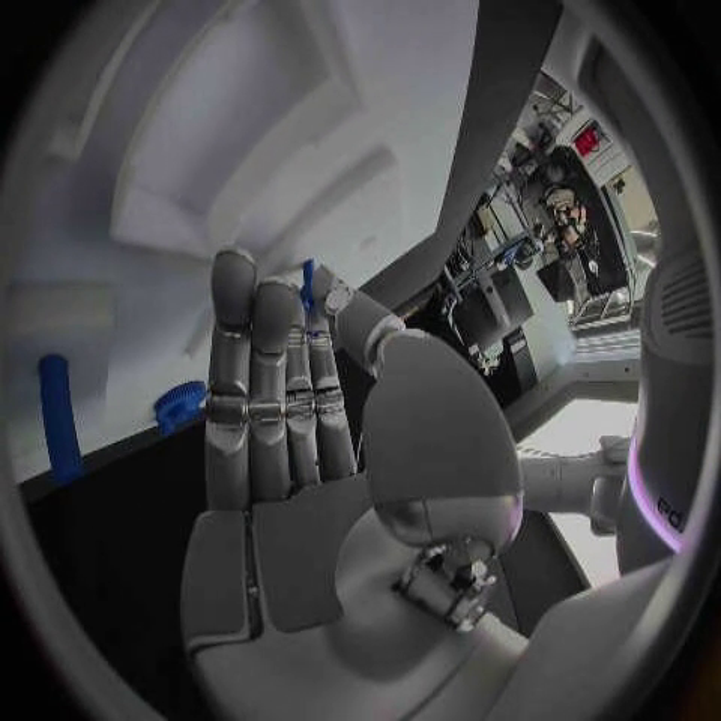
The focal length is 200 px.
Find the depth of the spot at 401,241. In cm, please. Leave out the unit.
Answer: 19.4
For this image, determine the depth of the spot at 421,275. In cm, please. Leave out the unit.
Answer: 44.1
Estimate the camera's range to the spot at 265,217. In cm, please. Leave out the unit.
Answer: 8.0
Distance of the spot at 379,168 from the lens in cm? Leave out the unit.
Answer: 9.1
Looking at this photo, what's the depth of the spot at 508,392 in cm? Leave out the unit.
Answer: 263.5
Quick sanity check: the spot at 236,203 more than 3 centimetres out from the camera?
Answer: Yep.
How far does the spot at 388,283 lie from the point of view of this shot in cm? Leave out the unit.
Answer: 33.8
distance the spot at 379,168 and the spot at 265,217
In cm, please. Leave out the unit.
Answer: 6.4
